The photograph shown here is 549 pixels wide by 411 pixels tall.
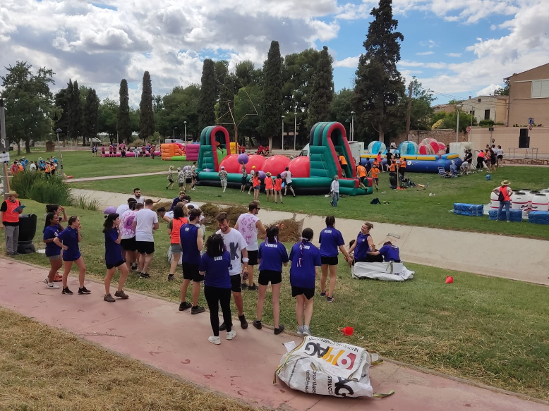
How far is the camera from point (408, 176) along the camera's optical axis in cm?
2822

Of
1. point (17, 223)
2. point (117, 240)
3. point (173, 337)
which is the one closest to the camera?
point (173, 337)

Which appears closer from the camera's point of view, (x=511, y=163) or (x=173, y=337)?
(x=173, y=337)

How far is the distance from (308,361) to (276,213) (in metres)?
13.4

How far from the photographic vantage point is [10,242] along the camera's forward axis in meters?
10.7

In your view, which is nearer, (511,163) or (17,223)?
(17,223)

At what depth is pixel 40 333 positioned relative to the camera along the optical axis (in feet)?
20.2

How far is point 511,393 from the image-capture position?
5248mm

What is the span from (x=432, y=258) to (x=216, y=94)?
2228 inches

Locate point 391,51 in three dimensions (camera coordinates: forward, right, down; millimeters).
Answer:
(47988, 11648, -15406)

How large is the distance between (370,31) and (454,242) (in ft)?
129

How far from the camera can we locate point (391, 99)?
1941 inches

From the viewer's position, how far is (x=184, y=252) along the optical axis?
713 cm

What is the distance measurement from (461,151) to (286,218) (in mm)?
17408

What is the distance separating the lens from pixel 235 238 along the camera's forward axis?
22.3 ft

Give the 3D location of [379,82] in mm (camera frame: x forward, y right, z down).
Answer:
(48144, 10553, -12411)

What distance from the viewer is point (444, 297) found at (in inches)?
332

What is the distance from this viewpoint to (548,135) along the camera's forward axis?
4212 centimetres

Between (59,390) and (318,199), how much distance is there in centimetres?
1687

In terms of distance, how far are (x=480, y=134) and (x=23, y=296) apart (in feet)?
145

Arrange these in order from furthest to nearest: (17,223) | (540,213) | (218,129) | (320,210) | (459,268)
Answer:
(218,129) → (320,210) → (540,213) → (459,268) → (17,223)

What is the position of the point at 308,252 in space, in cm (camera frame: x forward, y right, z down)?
(649, 45, 64)
